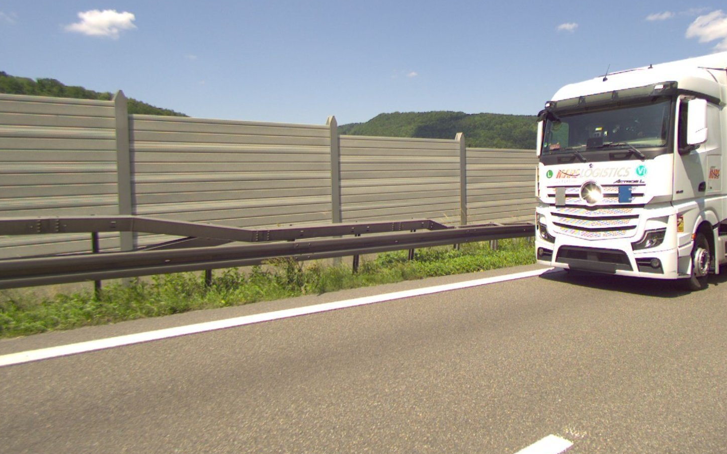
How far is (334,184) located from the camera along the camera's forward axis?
10619mm

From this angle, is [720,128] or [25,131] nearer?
[25,131]

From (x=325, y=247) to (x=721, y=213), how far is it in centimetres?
666

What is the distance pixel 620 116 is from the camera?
31.0 ft

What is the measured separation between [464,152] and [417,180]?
1.80m

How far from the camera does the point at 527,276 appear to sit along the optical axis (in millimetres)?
8883

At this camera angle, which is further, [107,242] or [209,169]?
[209,169]

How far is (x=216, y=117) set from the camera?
29.8 ft

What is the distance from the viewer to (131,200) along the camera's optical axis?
27.5ft

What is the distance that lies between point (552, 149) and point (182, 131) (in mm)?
6479

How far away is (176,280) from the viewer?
24.0 feet

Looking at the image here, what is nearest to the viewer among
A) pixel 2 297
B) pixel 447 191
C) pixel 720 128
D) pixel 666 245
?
pixel 2 297

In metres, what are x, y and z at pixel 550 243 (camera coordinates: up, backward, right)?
(-0.28, -8.75, 3.36)

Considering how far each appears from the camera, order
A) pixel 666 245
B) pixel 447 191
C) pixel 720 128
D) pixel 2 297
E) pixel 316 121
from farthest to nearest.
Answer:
pixel 447 191
pixel 316 121
pixel 720 128
pixel 666 245
pixel 2 297

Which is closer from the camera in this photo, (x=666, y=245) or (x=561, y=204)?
(x=666, y=245)

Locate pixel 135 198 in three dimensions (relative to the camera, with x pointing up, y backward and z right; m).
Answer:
(0.46, -8.43, -3.71)

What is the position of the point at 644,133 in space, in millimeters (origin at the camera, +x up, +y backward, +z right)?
(1450, -7710, 4551)

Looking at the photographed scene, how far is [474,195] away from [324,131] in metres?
4.91

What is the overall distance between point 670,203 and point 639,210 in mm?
438

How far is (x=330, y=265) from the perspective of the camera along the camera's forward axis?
8.74 metres

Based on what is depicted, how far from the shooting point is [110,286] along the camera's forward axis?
705cm

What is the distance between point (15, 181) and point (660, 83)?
9.65 meters

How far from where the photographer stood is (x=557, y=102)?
878cm
